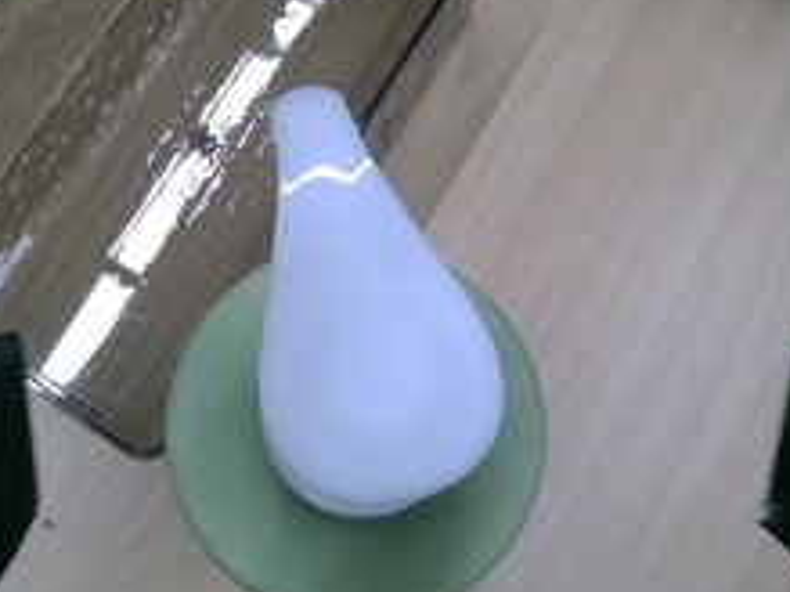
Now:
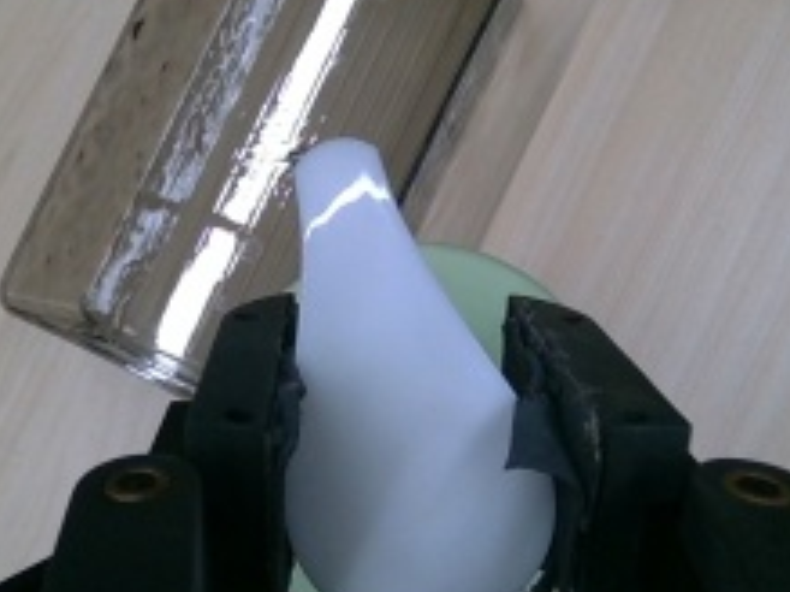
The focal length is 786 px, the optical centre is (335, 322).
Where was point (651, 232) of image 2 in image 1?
[585, 270]
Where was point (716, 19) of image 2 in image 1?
[661, 63]
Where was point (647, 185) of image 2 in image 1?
[584, 220]
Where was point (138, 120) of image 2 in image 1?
[26, 72]
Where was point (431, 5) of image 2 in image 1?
[372, 5]
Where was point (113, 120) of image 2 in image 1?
out of view
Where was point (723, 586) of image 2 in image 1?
on the gripper
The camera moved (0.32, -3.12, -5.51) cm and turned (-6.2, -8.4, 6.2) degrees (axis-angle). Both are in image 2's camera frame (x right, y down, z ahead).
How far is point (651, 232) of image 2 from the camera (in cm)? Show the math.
Match in image 1: (585, 270)
Lens distortion: small
Corrected for the turn = (585, 270) rotated by (6.2, 8.4, -6.2) degrees = (711, 142)
Parallax in y = 142 - 232 = -90 px
Pixels from centre = 142 - 322 = -180 px
Depth = (focal length * move down - pixels from centre * move ahead) / parallax = (786 * (-3.12) - (-180) * (-5.51)) / (-90) = (-2452.32 - 991.8) / (-90) = -3444.12 / (-90) = 38.3 cm
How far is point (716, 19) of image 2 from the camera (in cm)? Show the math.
Match in image 1: (661, 63)
Lens distortion: small
Corrected for the turn = (661, 63) rotated by (6.2, 8.4, -6.2) degrees = (786, -105)
Parallax in y = -105 - 19 = -124 px
Pixels from centre = -105 - 322 = -427 px
Depth = (focal length * move down - pixels from centre * move ahead) / parallax = (786 * (-3.12) - (-427) * (-5.51)) / (-124) = (-2452.32 - 2352.77) / (-124) = -4805.09 / (-124) = 38.8 cm
